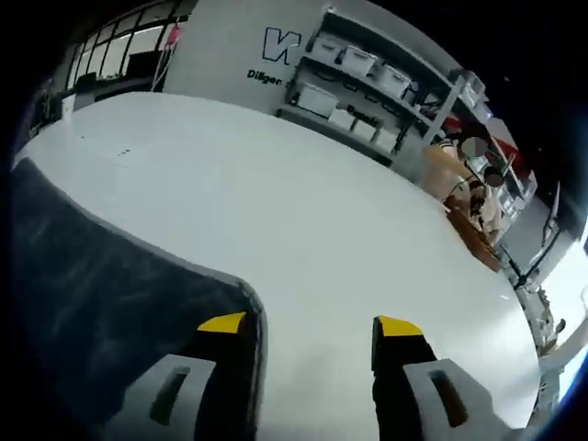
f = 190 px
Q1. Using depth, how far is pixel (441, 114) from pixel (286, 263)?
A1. 2.195 m

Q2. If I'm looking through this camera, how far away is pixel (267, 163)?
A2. 0.314 m

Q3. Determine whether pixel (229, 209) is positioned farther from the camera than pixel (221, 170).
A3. no

